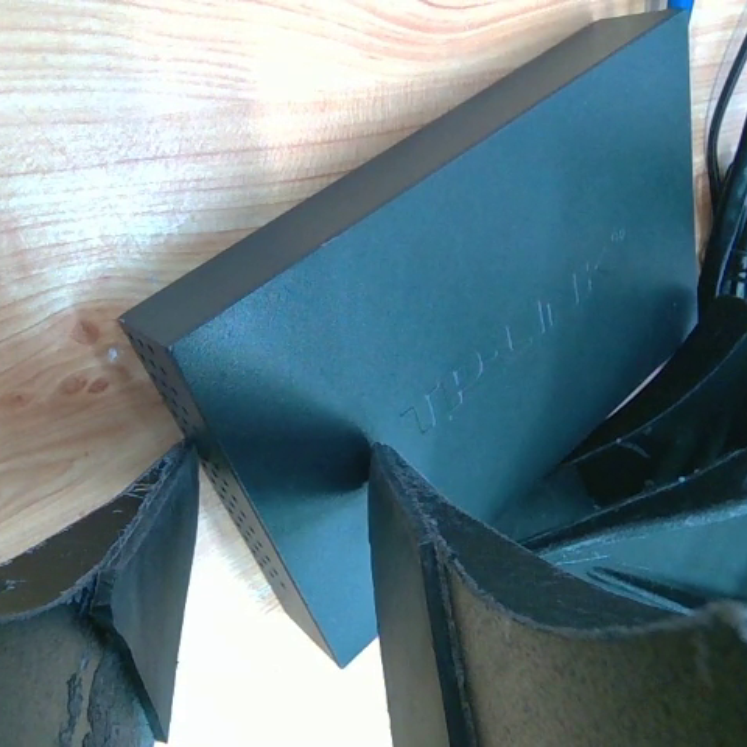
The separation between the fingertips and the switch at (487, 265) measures 6.4 centimetres.
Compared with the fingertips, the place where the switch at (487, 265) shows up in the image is higher.
